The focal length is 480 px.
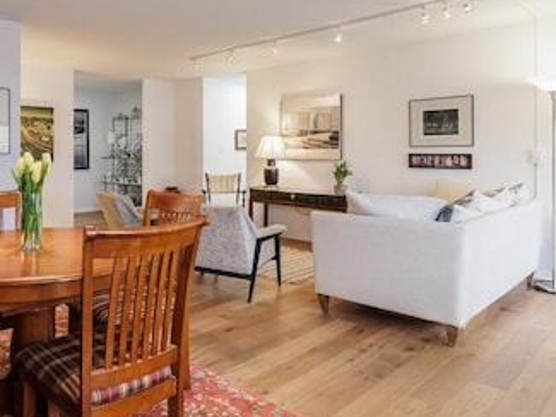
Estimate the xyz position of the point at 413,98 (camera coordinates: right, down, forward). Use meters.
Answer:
(1.43, -1.24, 5.61)

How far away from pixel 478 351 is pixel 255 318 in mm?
1335

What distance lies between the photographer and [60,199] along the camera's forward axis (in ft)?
20.8

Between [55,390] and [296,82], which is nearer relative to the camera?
[55,390]

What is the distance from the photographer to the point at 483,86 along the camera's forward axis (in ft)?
17.0

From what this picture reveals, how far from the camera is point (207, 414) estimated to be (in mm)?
2220

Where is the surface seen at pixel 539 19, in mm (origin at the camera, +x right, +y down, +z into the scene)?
(2329, -1761, 4841)

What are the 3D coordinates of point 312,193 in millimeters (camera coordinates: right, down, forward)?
(360, -196, 5953)

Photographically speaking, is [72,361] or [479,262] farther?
[479,262]

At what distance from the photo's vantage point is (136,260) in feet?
4.78

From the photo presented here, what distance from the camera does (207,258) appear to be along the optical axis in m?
4.00

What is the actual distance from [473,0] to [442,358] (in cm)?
279

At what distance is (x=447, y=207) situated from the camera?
3.51 metres

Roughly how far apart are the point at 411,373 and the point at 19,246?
2121 millimetres

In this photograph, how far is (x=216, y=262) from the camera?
3.97 metres

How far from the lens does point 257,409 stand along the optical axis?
2307 millimetres

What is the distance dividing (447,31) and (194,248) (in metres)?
4.47

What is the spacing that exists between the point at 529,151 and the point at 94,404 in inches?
186

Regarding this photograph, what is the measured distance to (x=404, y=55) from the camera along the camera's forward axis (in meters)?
5.63

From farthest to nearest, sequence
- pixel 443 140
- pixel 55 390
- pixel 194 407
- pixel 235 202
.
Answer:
pixel 235 202, pixel 443 140, pixel 194 407, pixel 55 390

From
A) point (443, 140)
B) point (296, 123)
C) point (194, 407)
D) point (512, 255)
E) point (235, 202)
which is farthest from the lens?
point (235, 202)

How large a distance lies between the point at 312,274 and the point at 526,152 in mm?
2295

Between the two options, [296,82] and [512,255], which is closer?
[512,255]
